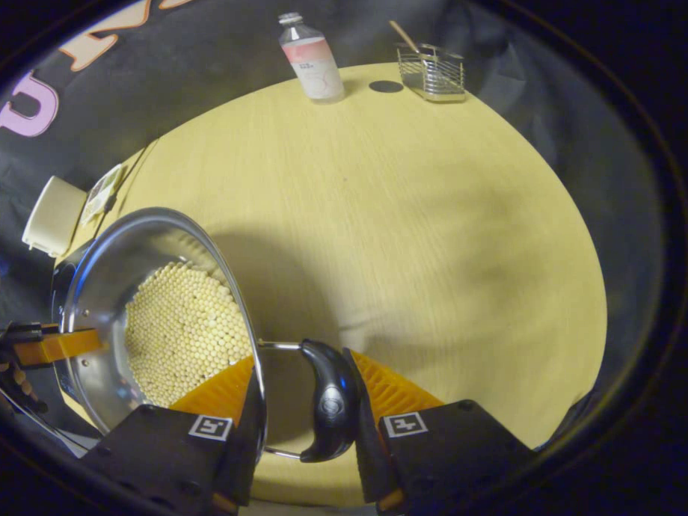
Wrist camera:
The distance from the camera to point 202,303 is 18.1 cm.
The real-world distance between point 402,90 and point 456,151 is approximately 17.6 cm.
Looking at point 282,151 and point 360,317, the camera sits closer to point 360,317.
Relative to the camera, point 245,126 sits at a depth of 31.7 cm.
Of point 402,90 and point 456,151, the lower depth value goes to point 456,151.
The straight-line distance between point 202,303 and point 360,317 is 13.8 cm.
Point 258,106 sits 33.8 cm from the camera.
